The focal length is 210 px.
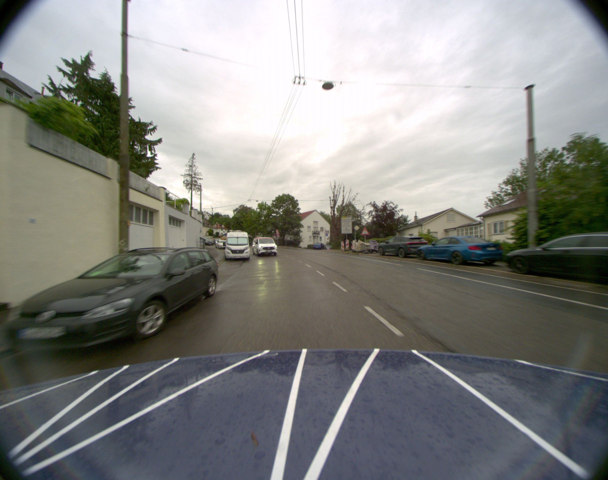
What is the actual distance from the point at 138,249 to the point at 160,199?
9.87ft

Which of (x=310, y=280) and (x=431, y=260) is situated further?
(x=431, y=260)

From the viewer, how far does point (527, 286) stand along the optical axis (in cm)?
685

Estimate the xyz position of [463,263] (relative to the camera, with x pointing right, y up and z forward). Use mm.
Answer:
(7414, -990, 9989)

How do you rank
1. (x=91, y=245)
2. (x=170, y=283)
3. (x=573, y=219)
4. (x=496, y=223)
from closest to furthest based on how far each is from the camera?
(x=170, y=283) < (x=91, y=245) < (x=573, y=219) < (x=496, y=223)

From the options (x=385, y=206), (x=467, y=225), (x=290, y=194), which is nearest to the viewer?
(x=467, y=225)

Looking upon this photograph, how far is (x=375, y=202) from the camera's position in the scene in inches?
1810

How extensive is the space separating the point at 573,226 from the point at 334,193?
30403 millimetres

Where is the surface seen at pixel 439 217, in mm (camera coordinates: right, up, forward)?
(22055, 4018, 34928)

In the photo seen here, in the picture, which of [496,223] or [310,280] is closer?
[310,280]

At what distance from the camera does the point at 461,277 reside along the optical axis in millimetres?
8393

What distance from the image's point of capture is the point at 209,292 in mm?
6169

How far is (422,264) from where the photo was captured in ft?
41.2

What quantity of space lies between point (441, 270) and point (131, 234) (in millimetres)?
14468

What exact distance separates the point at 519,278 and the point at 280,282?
8701 mm

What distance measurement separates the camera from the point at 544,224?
32.3ft

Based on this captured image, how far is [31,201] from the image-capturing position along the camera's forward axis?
5274 mm

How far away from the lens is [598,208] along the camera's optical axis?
297 inches

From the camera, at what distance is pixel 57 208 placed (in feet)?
19.3

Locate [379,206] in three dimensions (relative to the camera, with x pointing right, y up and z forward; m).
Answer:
(15.37, 7.35, 44.06)

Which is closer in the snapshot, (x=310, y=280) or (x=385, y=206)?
(x=310, y=280)

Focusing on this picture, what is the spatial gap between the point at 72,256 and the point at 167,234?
5840 millimetres

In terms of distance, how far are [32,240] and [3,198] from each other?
3.46 feet
